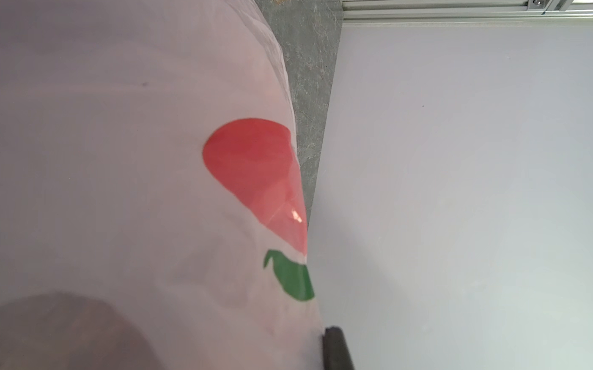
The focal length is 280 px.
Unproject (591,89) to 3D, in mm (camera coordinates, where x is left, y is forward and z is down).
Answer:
(-531, 472, -160)

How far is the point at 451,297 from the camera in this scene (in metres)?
0.532

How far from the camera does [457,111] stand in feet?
1.795

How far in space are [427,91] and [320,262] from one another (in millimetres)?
403

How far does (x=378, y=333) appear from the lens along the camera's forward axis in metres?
0.574

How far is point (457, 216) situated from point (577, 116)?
26.7cm

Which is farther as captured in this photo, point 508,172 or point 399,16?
point 399,16

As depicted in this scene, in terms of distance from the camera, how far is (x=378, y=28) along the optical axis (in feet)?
1.995

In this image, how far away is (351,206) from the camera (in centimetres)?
60.2

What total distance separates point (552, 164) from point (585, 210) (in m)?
0.090

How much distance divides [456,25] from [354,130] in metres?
0.281

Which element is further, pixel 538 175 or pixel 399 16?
pixel 399 16

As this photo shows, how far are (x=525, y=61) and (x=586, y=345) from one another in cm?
48.6

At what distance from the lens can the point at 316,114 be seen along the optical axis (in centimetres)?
53.7

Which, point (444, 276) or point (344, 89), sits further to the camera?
point (344, 89)

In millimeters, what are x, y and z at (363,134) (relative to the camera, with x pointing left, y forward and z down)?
(-146, 605, -101)

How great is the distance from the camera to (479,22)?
538 millimetres

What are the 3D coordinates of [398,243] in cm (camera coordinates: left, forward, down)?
(-21.1, 56.9, 11.1)

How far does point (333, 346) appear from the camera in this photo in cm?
8.5

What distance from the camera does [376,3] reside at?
0.596m

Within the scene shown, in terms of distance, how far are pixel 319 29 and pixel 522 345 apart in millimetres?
642
